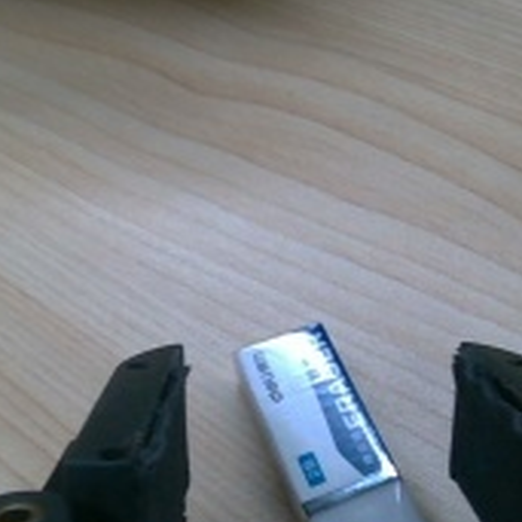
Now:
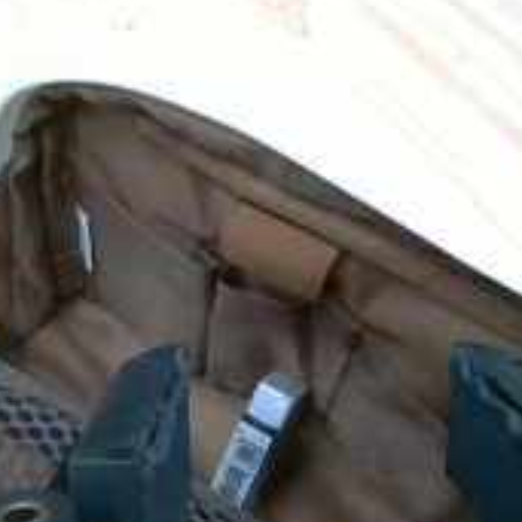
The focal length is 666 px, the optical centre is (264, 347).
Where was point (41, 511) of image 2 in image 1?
on the gripper
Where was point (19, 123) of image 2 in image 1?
out of view
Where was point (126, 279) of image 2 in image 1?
out of view
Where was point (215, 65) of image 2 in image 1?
out of view
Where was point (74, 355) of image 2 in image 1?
out of view
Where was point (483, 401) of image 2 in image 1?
on the gripper
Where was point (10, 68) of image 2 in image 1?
out of view
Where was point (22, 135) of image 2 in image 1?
out of view
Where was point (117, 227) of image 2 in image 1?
out of view
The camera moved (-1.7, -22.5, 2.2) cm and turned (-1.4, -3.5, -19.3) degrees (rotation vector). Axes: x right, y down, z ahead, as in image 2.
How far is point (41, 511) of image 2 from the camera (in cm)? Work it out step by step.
In image 1: it moves with the camera, so can't triangulate
Estimated depth ≈ 6.8 cm
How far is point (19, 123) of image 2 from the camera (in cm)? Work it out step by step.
In image 1: out of view, so can't triangulate
Estimated depth ≈ 15.3 cm
